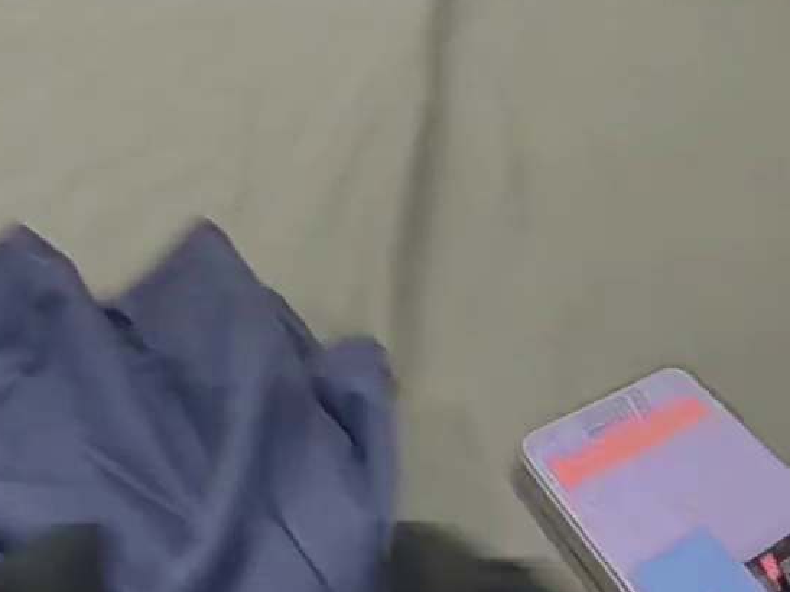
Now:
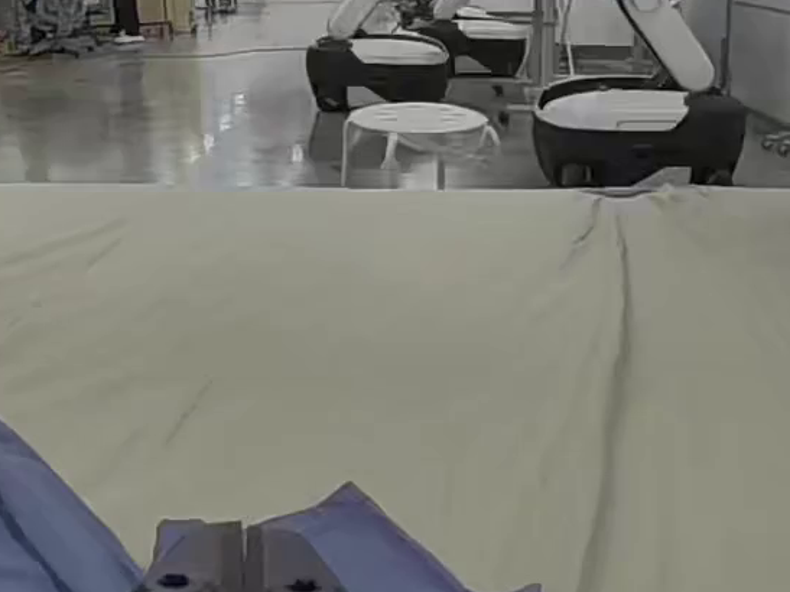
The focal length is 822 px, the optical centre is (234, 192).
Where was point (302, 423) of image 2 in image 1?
[86, 106]
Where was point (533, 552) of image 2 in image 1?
[354, 180]
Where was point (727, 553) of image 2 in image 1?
[593, 154]
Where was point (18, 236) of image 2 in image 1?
out of view
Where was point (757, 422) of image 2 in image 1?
[611, 31]
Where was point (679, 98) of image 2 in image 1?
out of view
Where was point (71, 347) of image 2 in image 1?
out of view
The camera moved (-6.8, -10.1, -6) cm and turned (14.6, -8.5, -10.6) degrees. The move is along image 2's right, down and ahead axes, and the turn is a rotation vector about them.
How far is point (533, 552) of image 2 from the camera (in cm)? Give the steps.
Same point in image 1: (354, 180)
Lens distortion: too large to triangulate
Depth by eye ≈ 42.5 cm
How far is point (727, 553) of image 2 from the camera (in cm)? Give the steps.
Same point in image 1: (593, 154)
Lens distortion: too large to triangulate
Depth by eye ≈ 39.3 cm
